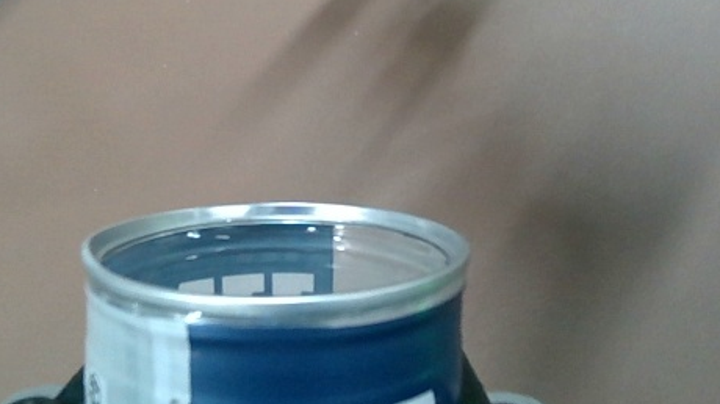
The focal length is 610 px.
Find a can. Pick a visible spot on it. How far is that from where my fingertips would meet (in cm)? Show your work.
Where the fingertips would meet: pixel (285, 372), depth: about 16.4 cm
Can: pixel (276, 343), depth: about 8.6 cm
Ahead = object depth - fingertip depth = 8.6 - 16.4 = -7.8 cm
Right of the fingertips: about 0.4 cm
Down from the fingertips: about -3.4 cm
Total distance = sqrt(ahead^2 + right^2 + down^2) = sqrt((-7.8)^2 + 0.4^2 + (-3.4)^2) = 8.5 cm
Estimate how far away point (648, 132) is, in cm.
38.4
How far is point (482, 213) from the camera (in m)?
0.38
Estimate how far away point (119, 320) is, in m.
0.09
